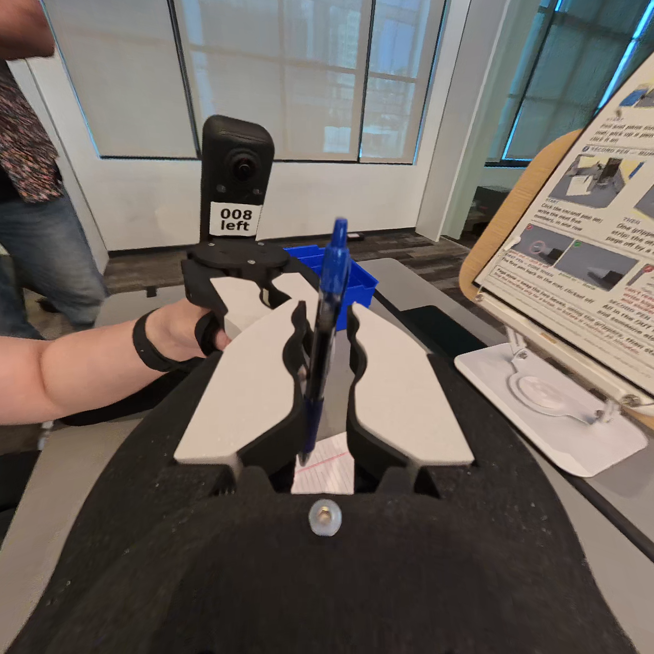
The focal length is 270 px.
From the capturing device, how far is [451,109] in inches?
110.78

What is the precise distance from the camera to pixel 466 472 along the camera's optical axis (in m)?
0.060

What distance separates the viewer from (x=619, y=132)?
11.89 inches

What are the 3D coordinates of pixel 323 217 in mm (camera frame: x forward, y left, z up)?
(3034, 36, 1215)

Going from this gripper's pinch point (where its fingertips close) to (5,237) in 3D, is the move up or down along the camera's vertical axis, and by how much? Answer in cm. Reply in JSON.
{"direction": "up", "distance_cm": 22.8}

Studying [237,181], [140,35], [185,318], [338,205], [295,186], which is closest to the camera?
[237,181]

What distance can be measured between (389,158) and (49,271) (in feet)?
10.435

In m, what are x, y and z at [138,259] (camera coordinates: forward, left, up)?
(2.419, 1.662, 0.593)

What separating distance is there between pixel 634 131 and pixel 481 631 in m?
0.469

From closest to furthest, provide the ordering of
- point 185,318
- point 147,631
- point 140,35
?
point 147,631
point 185,318
point 140,35

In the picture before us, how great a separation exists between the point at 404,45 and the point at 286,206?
176.7 cm

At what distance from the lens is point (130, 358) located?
0.283 m

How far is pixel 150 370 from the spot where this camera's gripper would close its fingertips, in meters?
0.247

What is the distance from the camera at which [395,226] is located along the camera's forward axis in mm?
3485

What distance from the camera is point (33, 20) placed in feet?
1.897

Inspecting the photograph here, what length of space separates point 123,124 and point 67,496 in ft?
9.050

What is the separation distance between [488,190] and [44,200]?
4032 mm

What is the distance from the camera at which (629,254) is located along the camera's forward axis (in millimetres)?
281

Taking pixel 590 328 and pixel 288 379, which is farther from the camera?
pixel 590 328

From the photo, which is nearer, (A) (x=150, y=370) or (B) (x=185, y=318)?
(B) (x=185, y=318)

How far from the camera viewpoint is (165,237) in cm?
253.3

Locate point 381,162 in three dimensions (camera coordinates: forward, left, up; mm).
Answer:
(3020, -598, 1805)

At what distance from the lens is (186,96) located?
2118 millimetres

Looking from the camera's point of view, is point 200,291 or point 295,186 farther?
point 295,186

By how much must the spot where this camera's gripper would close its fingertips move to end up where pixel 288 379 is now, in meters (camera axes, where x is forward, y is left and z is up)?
(-0.061, 0.011, -0.026)

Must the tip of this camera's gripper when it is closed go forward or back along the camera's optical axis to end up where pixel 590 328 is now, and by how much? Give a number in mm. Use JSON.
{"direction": "forward", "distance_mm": 155}

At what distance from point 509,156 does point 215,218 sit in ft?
15.791
